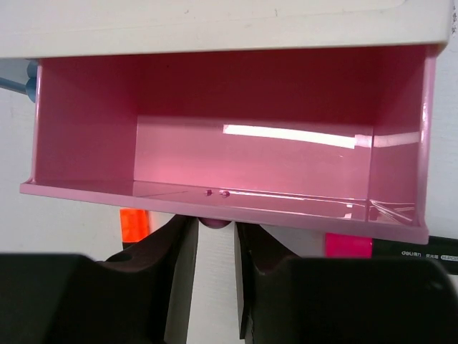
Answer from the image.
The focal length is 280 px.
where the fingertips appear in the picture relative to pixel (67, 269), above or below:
Above.
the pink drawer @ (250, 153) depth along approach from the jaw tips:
3.0 centimeters.
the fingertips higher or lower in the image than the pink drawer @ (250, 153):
Lower.
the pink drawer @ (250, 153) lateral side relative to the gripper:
Right.
